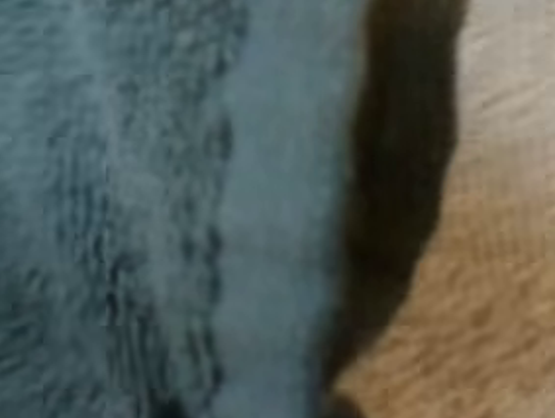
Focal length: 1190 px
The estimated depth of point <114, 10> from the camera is 14.2 centimetres.
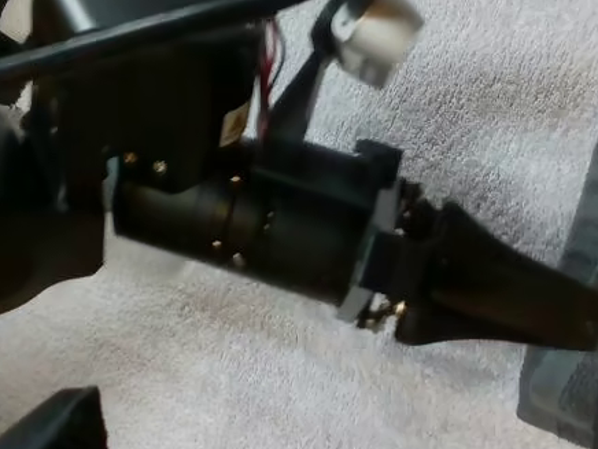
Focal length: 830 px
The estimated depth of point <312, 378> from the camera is 45.1 centimetres.
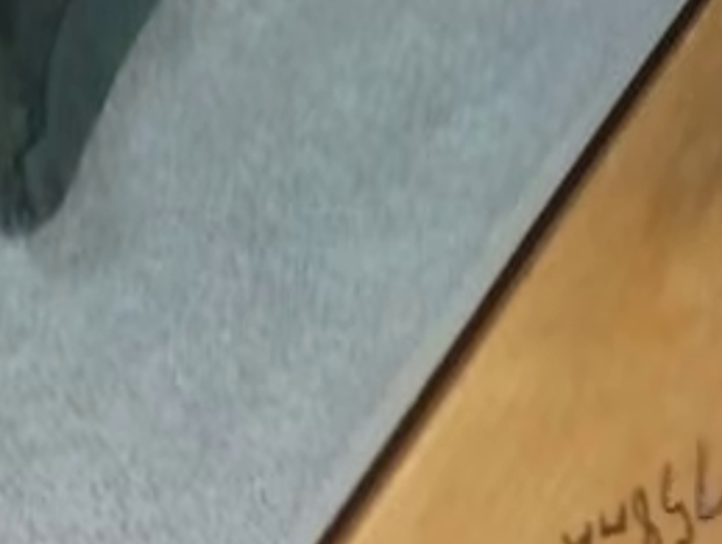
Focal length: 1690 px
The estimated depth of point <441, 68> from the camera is 37.2 centimetres.
